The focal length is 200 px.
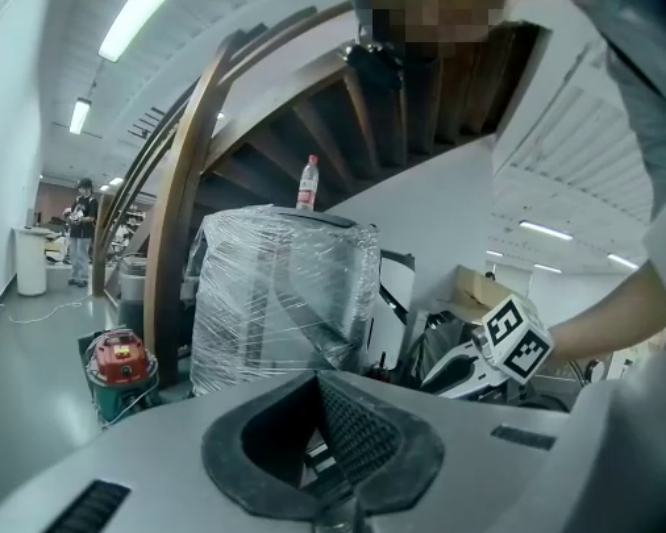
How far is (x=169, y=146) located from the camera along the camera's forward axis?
3.168 ft

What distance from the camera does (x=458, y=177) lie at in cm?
163.6

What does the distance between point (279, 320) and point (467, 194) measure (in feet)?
6.387

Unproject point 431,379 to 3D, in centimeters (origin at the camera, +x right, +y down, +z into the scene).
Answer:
(16.5, 18.3, 28.6)

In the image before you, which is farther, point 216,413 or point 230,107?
point 230,107

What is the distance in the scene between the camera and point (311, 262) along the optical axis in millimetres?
569

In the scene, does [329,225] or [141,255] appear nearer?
[329,225]

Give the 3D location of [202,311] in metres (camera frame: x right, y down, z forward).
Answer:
(-0.482, 0.164, 0.633)

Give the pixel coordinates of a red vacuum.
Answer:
(119,361)

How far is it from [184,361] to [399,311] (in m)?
1.544

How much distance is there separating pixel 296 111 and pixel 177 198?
0.730m

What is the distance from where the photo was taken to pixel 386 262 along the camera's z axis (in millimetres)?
1334

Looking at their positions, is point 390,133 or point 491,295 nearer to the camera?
point 491,295

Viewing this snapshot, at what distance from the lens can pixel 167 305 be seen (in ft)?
2.705

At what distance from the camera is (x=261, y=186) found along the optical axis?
1.312 meters

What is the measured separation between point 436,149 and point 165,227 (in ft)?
7.178

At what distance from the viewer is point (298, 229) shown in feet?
1.874

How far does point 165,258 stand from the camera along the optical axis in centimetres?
79.3
